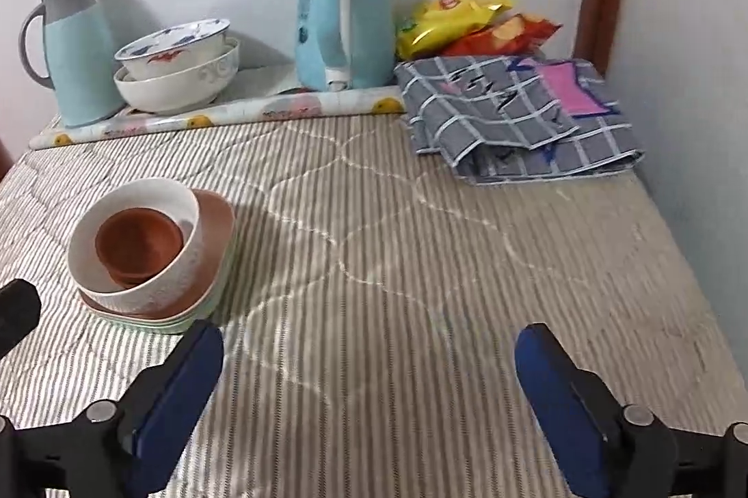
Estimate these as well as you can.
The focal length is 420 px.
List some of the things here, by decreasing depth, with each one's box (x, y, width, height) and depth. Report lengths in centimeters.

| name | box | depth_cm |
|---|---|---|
| white bowl | [114, 39, 125, 76] | 49.5 |
| red snack bag | [441, 14, 121, 42] | 48.0 |
| white bowl | [116, 18, 114, 63] | 46.9 |
| gray plaid cloth | [395, 57, 248, 127] | 45.2 |
| brown plate | [77, 189, 158, 132] | 34.7 |
| white bowl | [67, 178, 137, 137] | 32.9 |
| brown bowl | [94, 207, 90, 83] | 30.2 |
| green plate | [90, 238, 146, 97] | 29.3 |

